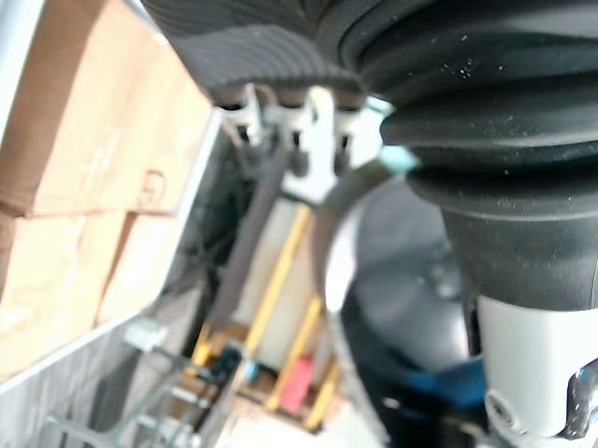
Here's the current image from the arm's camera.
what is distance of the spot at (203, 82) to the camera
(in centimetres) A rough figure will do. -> 10 centimetres
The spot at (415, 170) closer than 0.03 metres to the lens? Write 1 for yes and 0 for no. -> 0
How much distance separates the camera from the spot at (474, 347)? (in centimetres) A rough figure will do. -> 10 centimetres
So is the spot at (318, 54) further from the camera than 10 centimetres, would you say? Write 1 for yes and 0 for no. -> 0
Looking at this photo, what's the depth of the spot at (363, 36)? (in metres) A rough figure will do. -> 0.06 metres
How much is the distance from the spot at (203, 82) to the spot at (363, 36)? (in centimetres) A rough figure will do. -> 6 centimetres
